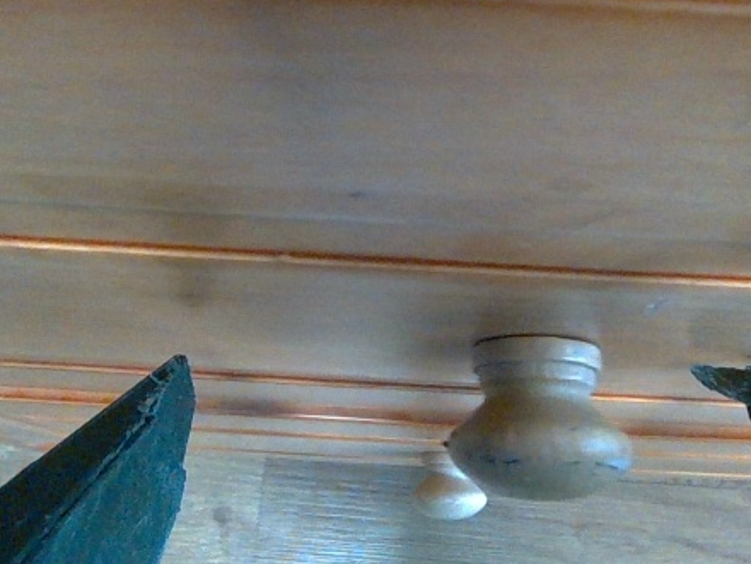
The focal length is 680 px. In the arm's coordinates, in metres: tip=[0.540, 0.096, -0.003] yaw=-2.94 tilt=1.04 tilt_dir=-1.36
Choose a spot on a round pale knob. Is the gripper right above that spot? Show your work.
Round pale knob: pixel (446, 496)
Where the gripper would land: (457, 371)
Error right in the picture ≈ 0.006 m
Error up in the picture ≈ 0.001 m
Picture right, in the arm's axes = (cos(yaw), sin(yaw)) = (cos(-2.94), sin(-2.94)) = (-0.980, -0.200)
Picture up, in the arm's axes = (-sin(yaw), cos(yaw)) = (0.200, -0.980)
Move = error right × picture right + error up × picture up = 0.006 × (-0.980, -0.200) + 0.001 × (0.200, -0.980) = (-0.006, -0.002) m
Target = tip + move = (0.540, 0.096) + (-0.006, -0.002) = (0.534, 0.094) m
Length of the move = √((-0.006)² + (-0.002)²) = 0.006 m
Lined up (within 0.02 m)? 0.006 < 0.02, so yes
